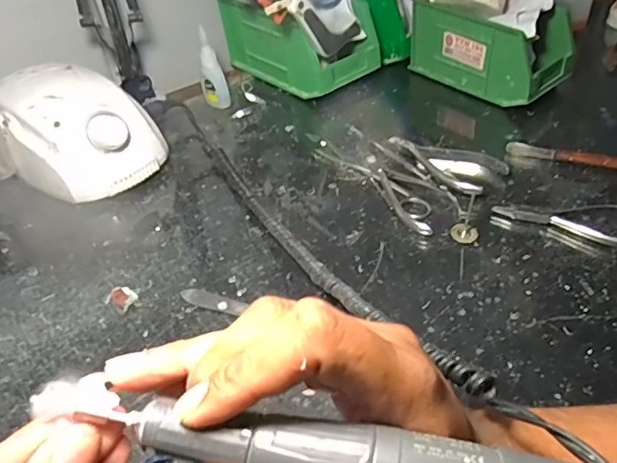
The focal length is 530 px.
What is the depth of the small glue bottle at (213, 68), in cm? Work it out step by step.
Edge pixels: (199, 25), (220, 109)
Actual span ≈ 9.3 cm
Span in pixels = √((220 − 199)² + (109 − 25)²) = 87 px
Depth = focal length × actual span ÷ span in pixels = 530 × 9.3 ÷ 87 = 56.7 cm
